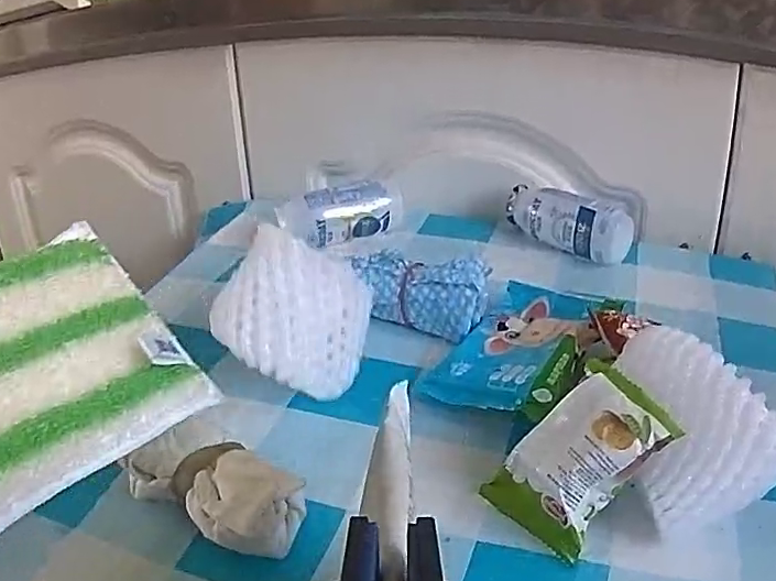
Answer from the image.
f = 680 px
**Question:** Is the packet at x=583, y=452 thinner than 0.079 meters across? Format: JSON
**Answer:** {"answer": true}

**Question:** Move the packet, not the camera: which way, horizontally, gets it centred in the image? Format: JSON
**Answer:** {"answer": "left"}

